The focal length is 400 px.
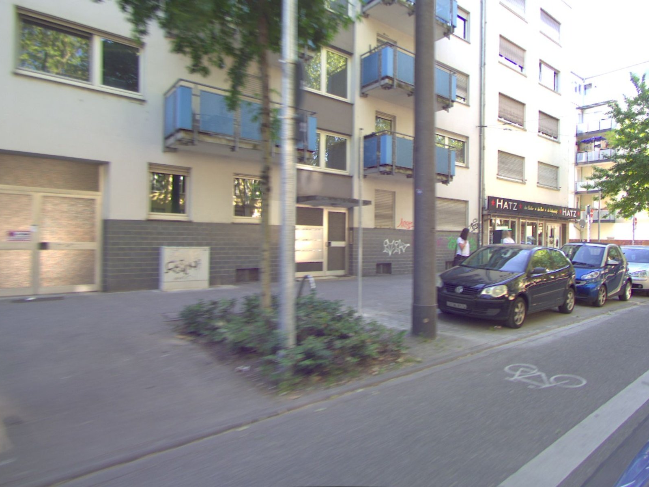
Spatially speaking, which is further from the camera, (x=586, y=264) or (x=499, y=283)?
(x=586, y=264)

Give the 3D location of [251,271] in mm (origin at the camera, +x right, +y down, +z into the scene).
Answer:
(-2111, 780, 11848)

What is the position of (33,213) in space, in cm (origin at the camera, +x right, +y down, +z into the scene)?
(-633, -63, 901)

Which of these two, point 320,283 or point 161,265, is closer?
point 161,265

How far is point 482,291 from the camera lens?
7.00m

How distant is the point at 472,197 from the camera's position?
17952 millimetres

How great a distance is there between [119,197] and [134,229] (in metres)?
0.80

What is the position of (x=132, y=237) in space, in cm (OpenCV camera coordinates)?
(-460, -15, 983)

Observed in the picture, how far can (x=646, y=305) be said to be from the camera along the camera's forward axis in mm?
9757

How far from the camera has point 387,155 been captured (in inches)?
508

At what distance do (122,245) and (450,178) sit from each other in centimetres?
1109

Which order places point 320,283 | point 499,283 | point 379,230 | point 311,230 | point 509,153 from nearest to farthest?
point 499,283, point 320,283, point 311,230, point 379,230, point 509,153

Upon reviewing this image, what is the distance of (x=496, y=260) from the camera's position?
30.1 ft

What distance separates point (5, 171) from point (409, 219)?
1210 cm

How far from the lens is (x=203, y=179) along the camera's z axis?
1080 centimetres

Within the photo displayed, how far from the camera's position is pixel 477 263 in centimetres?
806

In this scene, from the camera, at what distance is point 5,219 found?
876 centimetres

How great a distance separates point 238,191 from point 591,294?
438 inches

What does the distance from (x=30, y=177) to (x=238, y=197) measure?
6.37m

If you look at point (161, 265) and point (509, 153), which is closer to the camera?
point (161, 265)

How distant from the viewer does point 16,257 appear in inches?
350

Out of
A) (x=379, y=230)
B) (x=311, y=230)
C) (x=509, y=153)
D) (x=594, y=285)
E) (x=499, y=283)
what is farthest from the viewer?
(x=509, y=153)

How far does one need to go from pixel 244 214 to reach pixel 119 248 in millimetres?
5103
